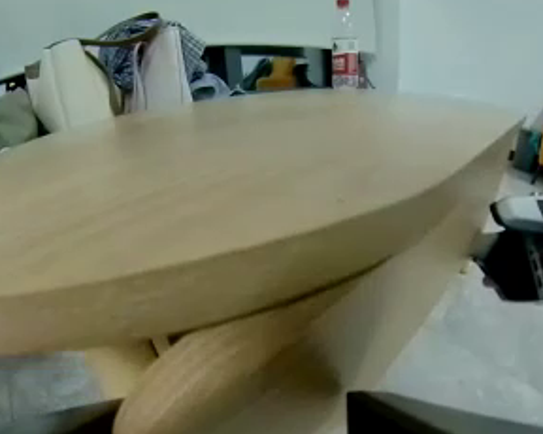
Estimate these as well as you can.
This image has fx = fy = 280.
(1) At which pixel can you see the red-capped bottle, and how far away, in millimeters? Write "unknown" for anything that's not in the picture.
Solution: (342, 50), 661 mm
